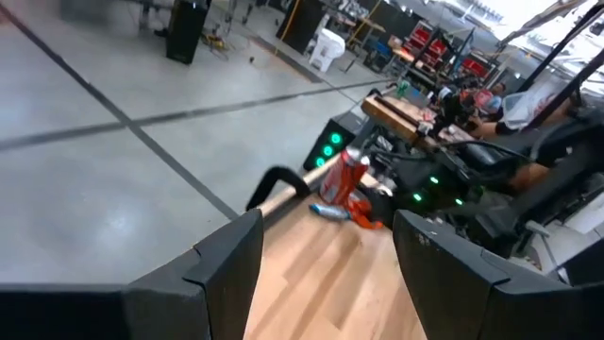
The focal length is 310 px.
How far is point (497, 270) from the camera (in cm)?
6.4
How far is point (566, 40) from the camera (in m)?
1.948
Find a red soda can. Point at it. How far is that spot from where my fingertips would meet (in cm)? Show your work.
Where the fingertips would meet: pixel (332, 226), depth ≈ 11.0 cm
Red soda can: pixel (346, 171), depth ≈ 63.0 cm
Ahead = object depth - fingertip depth = 63.0 - 11.0 = 52.0 cm
Right of the fingertips ≈ 7.8 cm
Down from the fingertips ≈ -2.1 cm
Total distance = sqrt(ahead^2 + right^2 + down^2) = sqrt(52.0^2 + 7.8^2 + (-2.1)^2) = 52.6 cm
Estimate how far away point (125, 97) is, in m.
2.145
